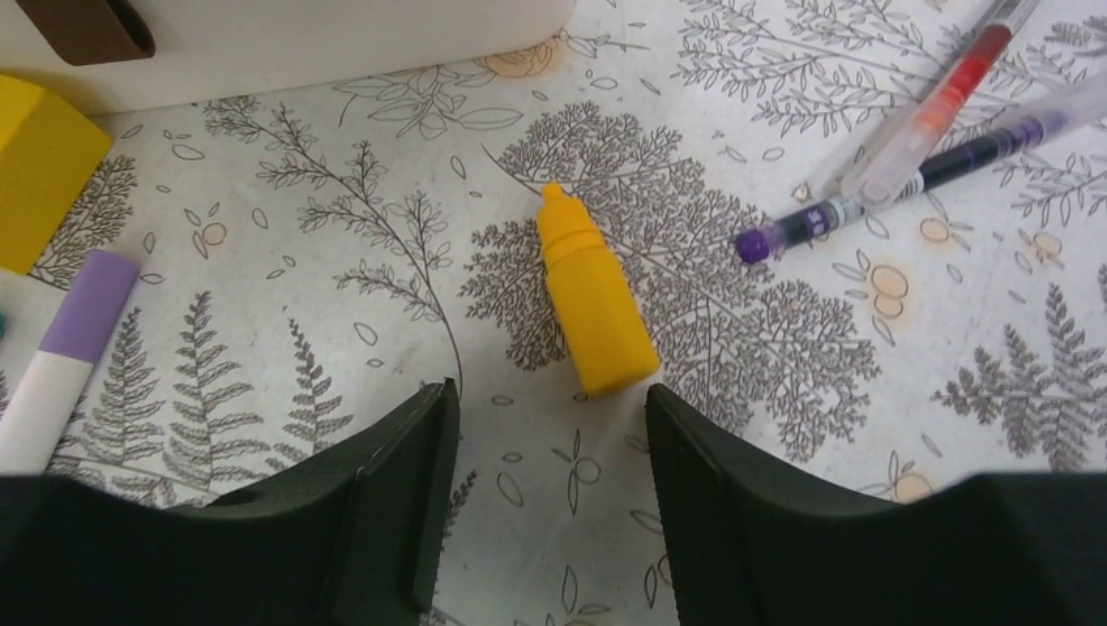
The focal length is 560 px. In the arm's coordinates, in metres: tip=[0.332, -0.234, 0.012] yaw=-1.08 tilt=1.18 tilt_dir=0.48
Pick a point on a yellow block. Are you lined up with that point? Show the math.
Yellow block: at (55, 146)
Spot straight below the gripper: (547, 393)
Offset right in the picture ≈ -0.144 m
Offset up in the picture ≈ 0.070 m
Picture right, in the arm's axes = (cos(yaw), sin(yaw)) = (cos(-1.08), sin(-1.08)) = (0.471, -0.882)
Picture up, in the arm's axes = (-sin(yaw), cos(yaw)) = (0.882, 0.471)
Move = offset right × picture right + offset up × picture up = -0.144 × (0.471, -0.882) + 0.070 × (0.882, 0.471) = (-0.006, 0.160) m
Target = tip + move = (0.332, -0.234) + (-0.006, 0.160) = (0.326, -0.074) m
Length of the move = √((-0.006)² + 0.160²) = 0.160 m
Lined up (within 0.02 m)? 0.160 ≥ 0.02, so no
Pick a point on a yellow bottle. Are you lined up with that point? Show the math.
Yellow bottle: at (612, 351)
Spot straight below the gripper: (547, 393)
Offset right in the picture ≈ 0.016 m
Offset up in the picture ≈ 0.007 m
Picture right, in the arm's axes = (cos(yaw), sin(yaw)) = (cos(-1.08), sin(-1.08)) = (0.471, -0.882)
Picture up, in the arm's axes = (-sin(yaw), cos(yaw)) = (0.882, 0.471)
Move = offset right × picture right + offset up × picture up = 0.016 × (0.471, -0.882) + 0.007 × (0.882, 0.471) = (0.014, -0.011) m
Target = tip + move = (0.332, -0.234) + (0.014, -0.011) = (0.346, -0.245) m
Length of the move = √(0.014² + (-0.011)²) = 0.018 m
Lined up (within 0.02 m)? 0.018 < 0.02, so yes
